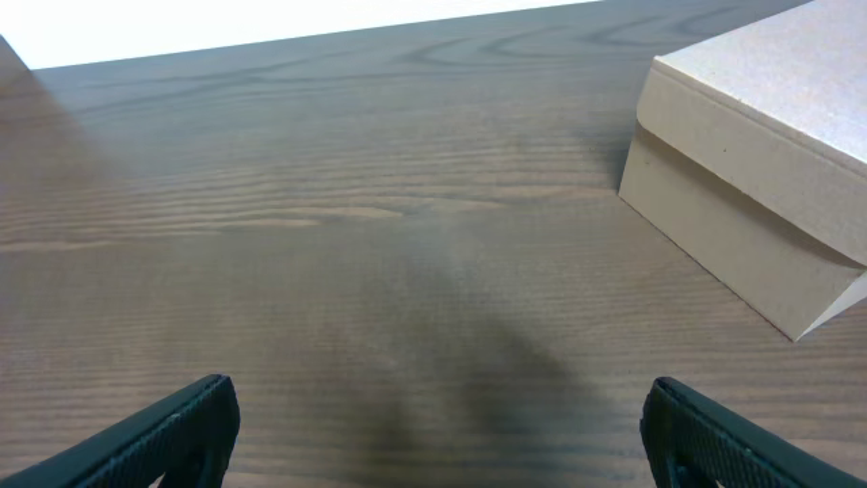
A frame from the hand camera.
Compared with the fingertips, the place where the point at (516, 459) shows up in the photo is lower.
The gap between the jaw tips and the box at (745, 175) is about 198 mm.
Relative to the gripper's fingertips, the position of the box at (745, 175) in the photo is higher.
